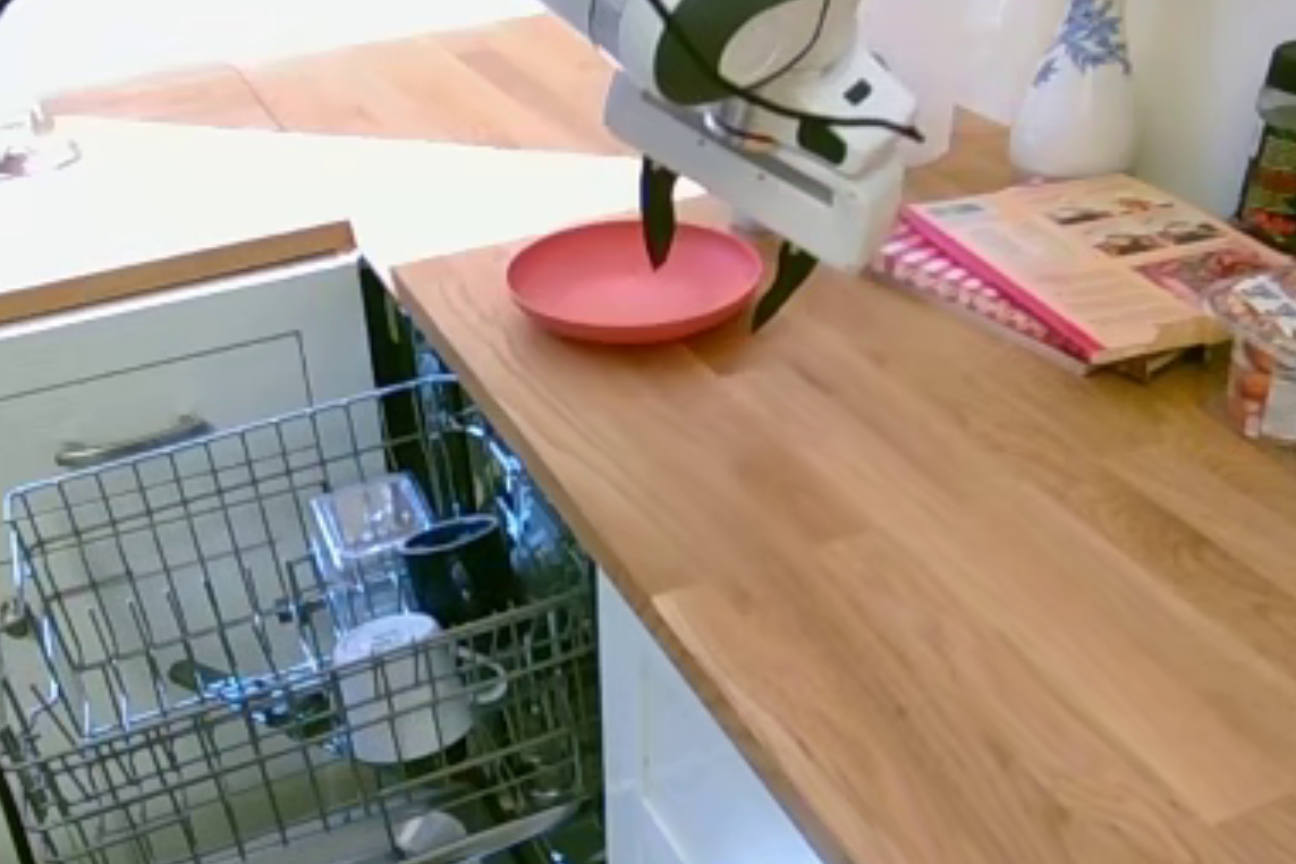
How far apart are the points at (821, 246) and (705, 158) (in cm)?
9.2
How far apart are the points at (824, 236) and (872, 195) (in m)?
0.05
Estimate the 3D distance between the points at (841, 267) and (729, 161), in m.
0.10
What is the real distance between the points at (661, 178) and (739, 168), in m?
0.08
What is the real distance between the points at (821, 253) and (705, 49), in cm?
20.8
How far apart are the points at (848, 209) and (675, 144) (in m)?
0.13
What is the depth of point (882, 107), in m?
0.74
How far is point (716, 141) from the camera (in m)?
0.81
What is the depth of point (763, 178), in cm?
79.9
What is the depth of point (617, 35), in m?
0.65
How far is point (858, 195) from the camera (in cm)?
74.9
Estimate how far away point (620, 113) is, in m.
0.85
